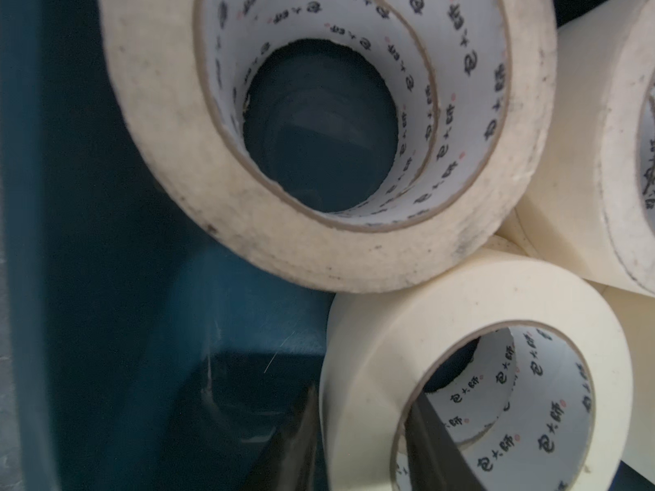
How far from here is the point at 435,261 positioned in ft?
0.246

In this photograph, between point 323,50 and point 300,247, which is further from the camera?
point 323,50

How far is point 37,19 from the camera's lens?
6.5 centimetres

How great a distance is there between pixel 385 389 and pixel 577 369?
0.077 metres

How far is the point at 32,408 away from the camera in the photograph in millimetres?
73

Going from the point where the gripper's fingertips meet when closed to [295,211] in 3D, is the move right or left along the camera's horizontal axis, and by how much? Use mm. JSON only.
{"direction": "left", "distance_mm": 18}

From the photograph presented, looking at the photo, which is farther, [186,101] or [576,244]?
[576,244]

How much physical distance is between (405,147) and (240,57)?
7.8 cm

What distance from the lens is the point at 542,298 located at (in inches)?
3.18

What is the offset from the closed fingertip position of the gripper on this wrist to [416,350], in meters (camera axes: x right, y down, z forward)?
(0.015, -0.022, -0.020)

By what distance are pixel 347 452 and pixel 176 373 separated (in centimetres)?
9.3

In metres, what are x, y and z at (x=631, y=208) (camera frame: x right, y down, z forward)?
(0.105, -0.012, 0.083)

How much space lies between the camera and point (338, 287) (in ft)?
0.236

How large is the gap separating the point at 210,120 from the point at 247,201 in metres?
0.018

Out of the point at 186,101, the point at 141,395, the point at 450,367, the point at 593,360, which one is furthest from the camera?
the point at 450,367

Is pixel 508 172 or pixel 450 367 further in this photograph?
pixel 450 367

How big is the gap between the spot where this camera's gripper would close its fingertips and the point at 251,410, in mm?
81

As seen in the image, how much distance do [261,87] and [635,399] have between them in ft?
0.701

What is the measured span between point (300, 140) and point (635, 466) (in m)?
0.220

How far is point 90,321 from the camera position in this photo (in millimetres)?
89

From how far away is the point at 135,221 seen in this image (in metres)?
0.104

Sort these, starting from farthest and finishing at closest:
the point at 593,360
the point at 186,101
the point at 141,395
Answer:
1. the point at 141,395
2. the point at 593,360
3. the point at 186,101

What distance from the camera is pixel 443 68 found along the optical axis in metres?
0.093

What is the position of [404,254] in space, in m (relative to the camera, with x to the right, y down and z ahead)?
(0.021, 0.002, 0.073)

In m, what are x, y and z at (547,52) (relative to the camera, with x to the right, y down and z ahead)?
(0.063, -0.052, 0.071)

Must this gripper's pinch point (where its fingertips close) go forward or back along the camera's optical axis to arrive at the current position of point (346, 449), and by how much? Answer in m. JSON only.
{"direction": "back", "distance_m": 0.018}

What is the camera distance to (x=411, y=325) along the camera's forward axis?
75mm
